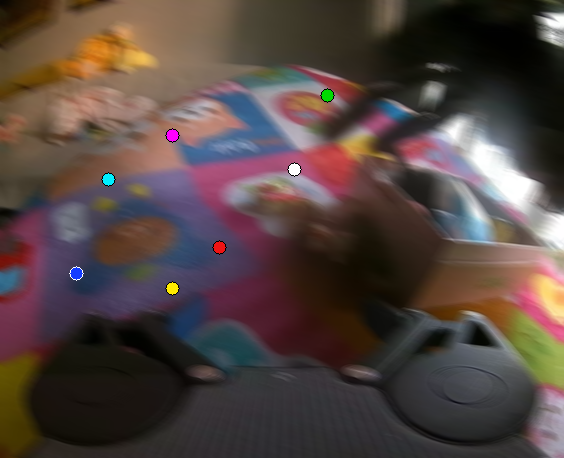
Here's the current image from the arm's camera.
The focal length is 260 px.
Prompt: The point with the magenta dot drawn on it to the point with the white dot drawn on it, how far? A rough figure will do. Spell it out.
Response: Eight inches

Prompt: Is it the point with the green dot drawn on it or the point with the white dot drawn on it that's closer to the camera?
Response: The point with the white dot drawn on it

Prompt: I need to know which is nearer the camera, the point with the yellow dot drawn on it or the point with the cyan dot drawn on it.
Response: The point with the yellow dot drawn on it

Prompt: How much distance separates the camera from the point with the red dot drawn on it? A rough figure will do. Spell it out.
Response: Nine inches

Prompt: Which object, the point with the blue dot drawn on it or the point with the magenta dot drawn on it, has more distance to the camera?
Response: The point with the magenta dot drawn on it

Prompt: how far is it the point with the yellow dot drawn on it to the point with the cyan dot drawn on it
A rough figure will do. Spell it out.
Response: Seven inches

